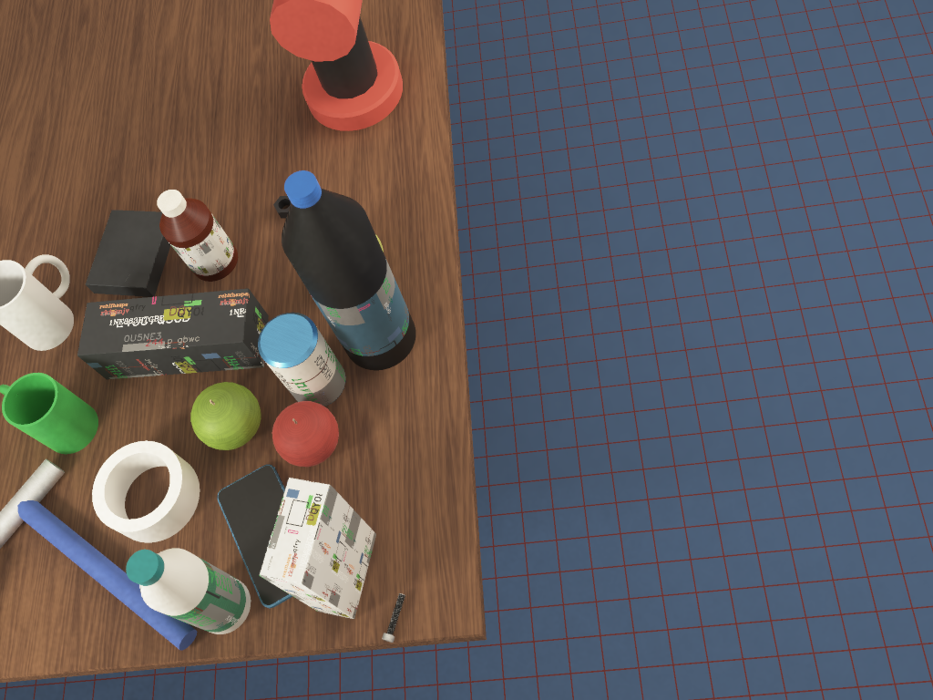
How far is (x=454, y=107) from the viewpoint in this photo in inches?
85.24

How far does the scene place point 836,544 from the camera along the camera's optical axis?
1.621 metres

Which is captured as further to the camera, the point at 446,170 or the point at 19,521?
the point at 446,170

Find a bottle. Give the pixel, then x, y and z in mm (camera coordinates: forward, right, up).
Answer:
(189, 590), at (866, -257, -223)

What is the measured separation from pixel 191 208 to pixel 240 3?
46.2 cm

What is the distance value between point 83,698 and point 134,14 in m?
1.197

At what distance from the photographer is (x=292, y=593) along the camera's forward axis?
88.9 cm

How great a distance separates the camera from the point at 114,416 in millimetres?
1120

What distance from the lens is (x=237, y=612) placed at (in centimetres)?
96.6

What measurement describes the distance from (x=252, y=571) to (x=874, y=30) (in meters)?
1.837

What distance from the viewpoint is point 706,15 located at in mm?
2172

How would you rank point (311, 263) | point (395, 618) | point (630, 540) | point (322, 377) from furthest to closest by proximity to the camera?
point (630, 540) > point (322, 377) > point (395, 618) > point (311, 263)

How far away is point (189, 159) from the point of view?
127.7 centimetres

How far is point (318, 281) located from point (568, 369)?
3.277 feet

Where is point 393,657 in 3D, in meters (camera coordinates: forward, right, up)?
(1.650, -0.130, -0.545)

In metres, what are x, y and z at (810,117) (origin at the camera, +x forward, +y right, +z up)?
(2.008, 0.742, 0.502)

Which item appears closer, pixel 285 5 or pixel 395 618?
pixel 395 618

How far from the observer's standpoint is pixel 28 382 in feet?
3.489
